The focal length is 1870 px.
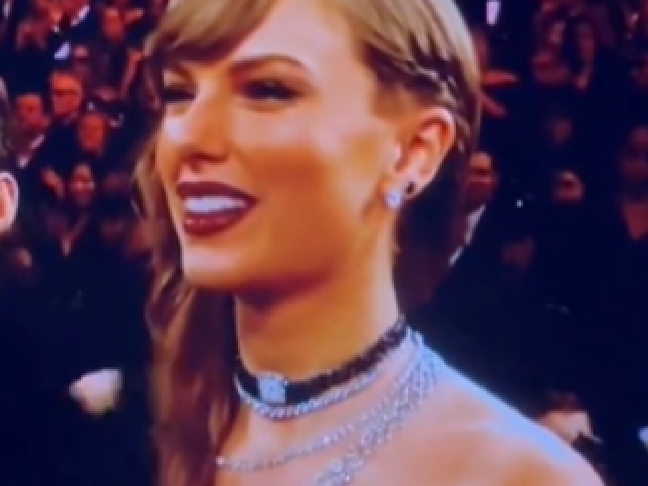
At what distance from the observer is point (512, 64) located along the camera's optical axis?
6.73 ft

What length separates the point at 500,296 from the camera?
2.03 metres

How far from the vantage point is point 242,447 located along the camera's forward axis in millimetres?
2072

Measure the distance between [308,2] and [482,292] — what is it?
374 mm

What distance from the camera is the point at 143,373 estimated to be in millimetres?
2135

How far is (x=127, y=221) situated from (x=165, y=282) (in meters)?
0.09

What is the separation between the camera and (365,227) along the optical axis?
2.04m

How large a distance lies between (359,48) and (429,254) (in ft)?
0.78

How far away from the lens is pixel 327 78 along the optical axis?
2.06 meters

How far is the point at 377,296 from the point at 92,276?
0.35 m

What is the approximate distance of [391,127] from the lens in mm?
2041

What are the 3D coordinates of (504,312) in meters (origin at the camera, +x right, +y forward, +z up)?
(0.19, 2.03, -0.08)

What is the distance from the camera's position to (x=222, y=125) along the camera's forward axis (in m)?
2.09

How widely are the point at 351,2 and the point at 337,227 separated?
0.25 metres

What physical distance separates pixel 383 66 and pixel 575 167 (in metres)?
0.23

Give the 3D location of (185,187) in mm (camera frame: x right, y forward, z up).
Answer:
(-158, 2118, 63)

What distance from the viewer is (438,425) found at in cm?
201

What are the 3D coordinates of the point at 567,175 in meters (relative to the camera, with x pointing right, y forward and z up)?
(0.26, 2.03, 0.07)
